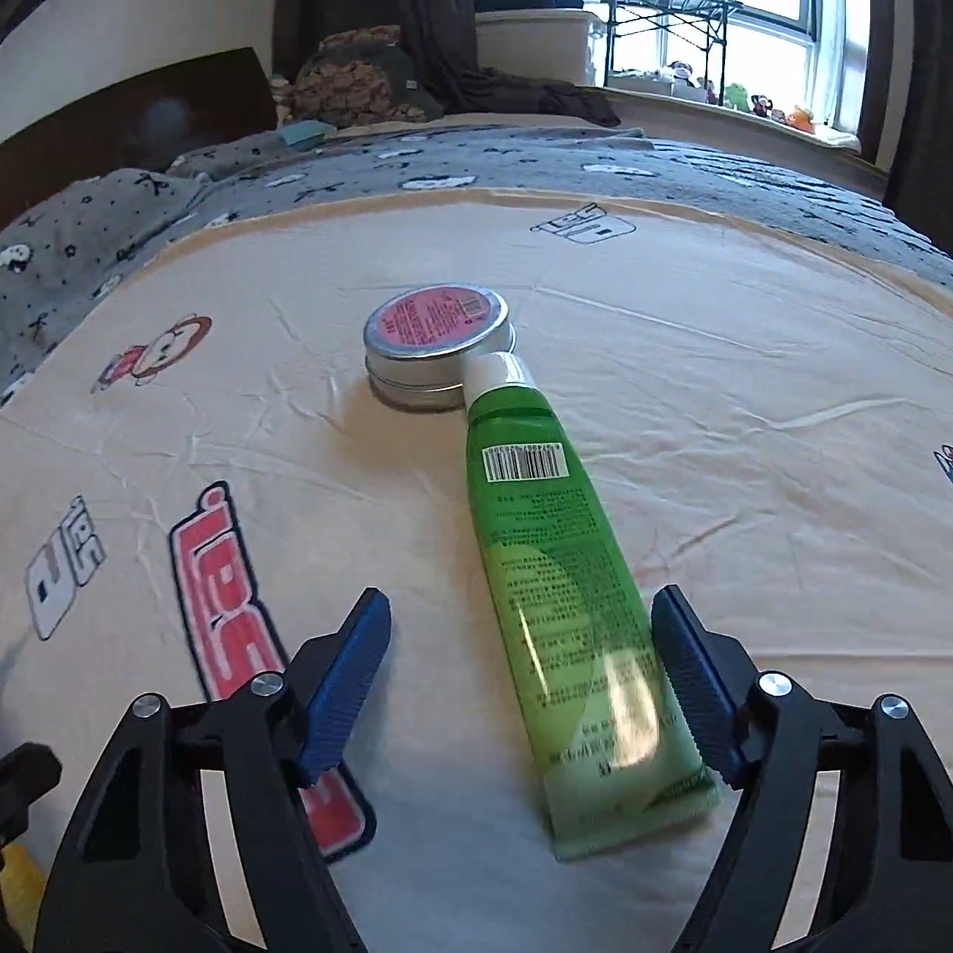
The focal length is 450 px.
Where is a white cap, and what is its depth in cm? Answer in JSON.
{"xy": [498, 373], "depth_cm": 16.2}
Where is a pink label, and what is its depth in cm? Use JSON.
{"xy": [435, 318], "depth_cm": 18.5}
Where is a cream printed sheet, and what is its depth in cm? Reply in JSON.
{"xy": [775, 411], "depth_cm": 18.2}
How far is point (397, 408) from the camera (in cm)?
18.7
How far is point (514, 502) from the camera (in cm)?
13.7
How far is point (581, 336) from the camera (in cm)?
21.8
